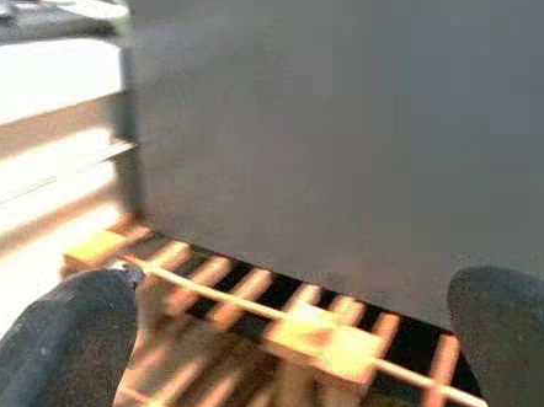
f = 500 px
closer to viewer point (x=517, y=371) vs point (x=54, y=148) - Point (x=517, y=371).
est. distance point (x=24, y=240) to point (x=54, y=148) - 8.4 centimeters.
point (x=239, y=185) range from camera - 39.9 centimeters.
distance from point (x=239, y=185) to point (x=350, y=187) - 9.1 centimeters.
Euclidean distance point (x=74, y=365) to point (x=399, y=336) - 35.0 centimeters.
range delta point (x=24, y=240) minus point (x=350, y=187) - 6.7 centimeters.
